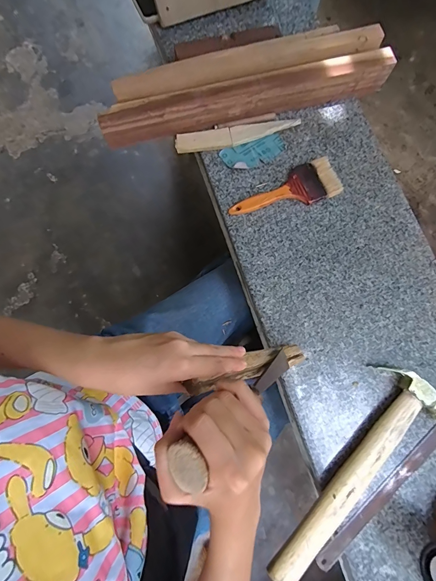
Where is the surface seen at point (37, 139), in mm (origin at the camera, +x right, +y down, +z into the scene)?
(-691, -580, 1188)

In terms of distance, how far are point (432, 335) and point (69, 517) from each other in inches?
19.75

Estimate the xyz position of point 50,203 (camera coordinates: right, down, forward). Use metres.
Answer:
(-0.617, -0.323, 1.149)

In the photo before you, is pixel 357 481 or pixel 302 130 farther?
pixel 302 130

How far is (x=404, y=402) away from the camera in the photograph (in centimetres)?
42.0

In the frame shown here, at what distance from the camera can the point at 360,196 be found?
0.504m

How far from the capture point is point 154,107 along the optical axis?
47.2cm

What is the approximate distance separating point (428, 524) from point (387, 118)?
6.164 ft

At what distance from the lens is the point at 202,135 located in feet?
1.698

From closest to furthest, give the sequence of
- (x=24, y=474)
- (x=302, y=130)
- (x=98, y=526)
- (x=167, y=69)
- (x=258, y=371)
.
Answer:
(x=24, y=474) → (x=98, y=526) → (x=258, y=371) → (x=167, y=69) → (x=302, y=130)

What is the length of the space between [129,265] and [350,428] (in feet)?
2.893

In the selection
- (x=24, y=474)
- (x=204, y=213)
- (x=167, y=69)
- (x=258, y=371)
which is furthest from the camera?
(x=204, y=213)

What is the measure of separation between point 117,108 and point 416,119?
1829 millimetres

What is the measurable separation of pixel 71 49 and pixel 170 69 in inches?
45.53

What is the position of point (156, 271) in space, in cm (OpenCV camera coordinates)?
(-21.8, -7.0, 110.6)

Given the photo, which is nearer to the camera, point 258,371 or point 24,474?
point 24,474

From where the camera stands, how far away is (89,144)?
1.190m

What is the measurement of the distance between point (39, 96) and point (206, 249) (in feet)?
3.022

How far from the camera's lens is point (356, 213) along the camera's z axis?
498mm

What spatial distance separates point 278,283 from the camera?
477mm

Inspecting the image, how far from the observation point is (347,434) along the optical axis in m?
0.437

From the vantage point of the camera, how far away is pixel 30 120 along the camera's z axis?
3.973 ft

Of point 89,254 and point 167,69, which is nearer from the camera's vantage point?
point 167,69
